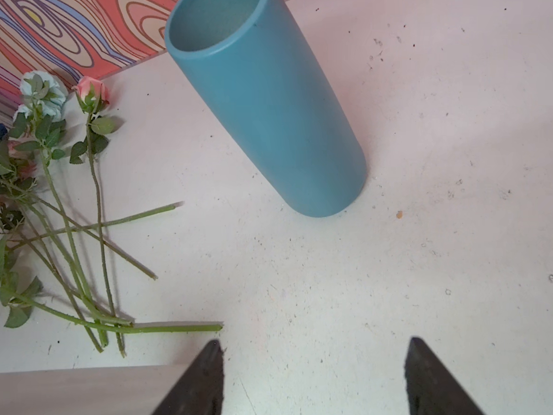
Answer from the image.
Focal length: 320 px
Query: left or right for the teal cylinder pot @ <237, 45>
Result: That's left.
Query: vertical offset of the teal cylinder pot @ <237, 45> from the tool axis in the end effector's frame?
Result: Go 7.1 cm up.
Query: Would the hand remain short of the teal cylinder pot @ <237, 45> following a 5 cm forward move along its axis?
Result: Yes
